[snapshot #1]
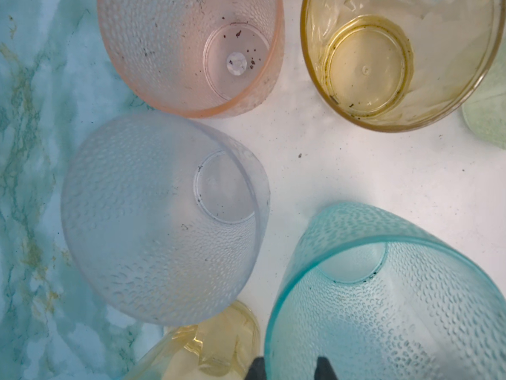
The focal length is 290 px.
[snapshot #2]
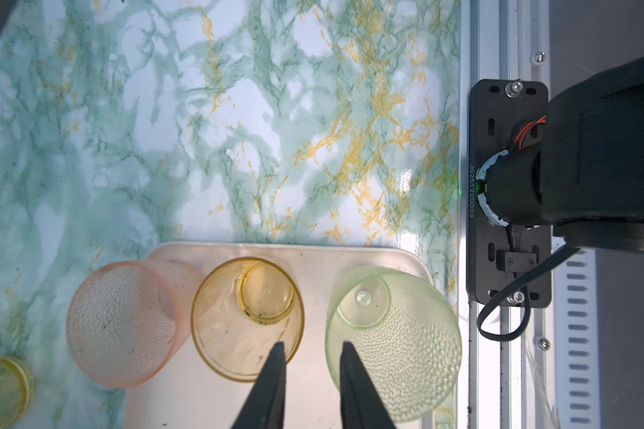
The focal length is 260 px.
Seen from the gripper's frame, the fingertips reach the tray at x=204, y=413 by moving 0.095 m to the left, 0.176 m down and 0.072 m forward.
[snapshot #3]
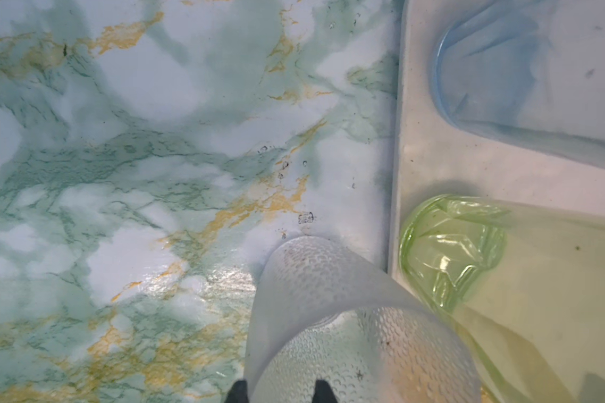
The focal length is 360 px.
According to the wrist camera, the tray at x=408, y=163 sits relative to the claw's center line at 0.013 m up.
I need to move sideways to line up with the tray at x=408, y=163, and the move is 0.074 m to the right.
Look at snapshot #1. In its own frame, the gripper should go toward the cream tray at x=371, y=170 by 0.057 m to the right and 0.023 m up.
